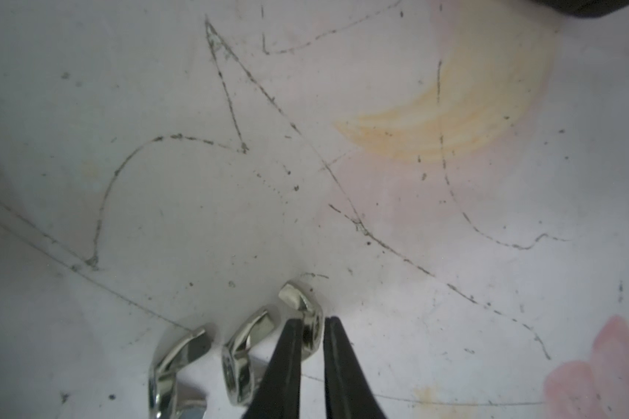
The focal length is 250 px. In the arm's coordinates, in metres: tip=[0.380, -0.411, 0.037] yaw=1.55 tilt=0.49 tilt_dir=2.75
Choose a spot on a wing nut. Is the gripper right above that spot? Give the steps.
Wing nut: pixel (301, 302)
Going straight down, the gripper lands at: (307, 315)
Error right in the image ≈ -0.003 m
Error up in the image ≈ 0.006 m
Image right, in the arm's axes = (cos(yaw), sin(yaw)) = (cos(1.55), sin(1.55)) = (0.021, 1.000)
Image up, in the arm's axes = (-sin(yaw), cos(yaw)) = (-1.000, 0.021)
Move = error right × image right + error up × image up = -0.003 × (0.021, 1.000) + 0.006 × (-1.000, 0.021) = (-0.006, -0.003) m
Target = tip + move = (0.380, -0.411) + (-0.006, -0.003) = (0.374, -0.414) m
Distance to move = √((-0.006)² + (-0.003)²) = 0.007 m
Lined up (within 0.02 m)? 0.007 < 0.02, so yes
